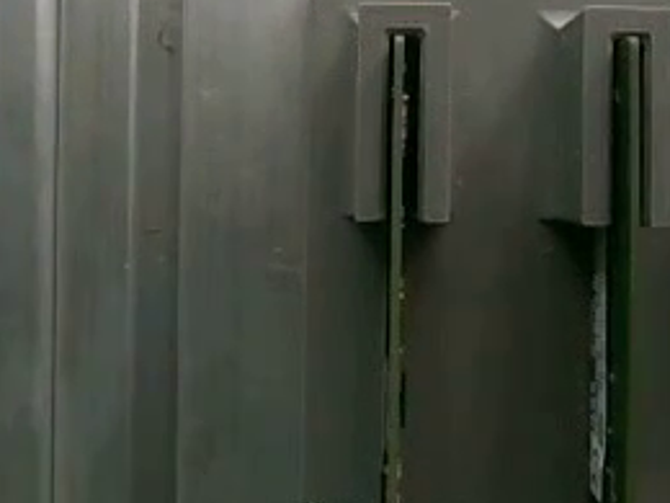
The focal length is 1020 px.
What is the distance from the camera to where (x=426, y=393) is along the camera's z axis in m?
0.187

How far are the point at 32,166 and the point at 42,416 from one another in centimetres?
4.7

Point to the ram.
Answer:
[395,274]

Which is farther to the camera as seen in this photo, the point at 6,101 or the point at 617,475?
the point at 6,101

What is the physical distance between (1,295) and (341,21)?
82mm

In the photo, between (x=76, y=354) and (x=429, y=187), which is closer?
(x=429, y=187)

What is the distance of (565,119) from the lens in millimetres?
172

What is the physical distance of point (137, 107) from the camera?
192 millimetres

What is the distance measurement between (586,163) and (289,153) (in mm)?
56

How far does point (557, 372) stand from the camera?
186mm

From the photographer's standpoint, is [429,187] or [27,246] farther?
[27,246]

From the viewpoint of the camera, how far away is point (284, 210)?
0.190m

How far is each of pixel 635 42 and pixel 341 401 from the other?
83 millimetres

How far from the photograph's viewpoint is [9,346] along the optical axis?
195 mm

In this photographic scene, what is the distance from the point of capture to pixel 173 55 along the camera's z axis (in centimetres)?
19.2

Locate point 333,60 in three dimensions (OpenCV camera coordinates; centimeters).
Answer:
(0.0, -3.5, 18.4)

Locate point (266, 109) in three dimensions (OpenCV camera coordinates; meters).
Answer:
(-0.013, -0.027, 0.189)

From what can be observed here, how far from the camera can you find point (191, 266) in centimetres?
19.1

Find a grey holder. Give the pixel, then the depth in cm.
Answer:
(503,352), 18.6 cm
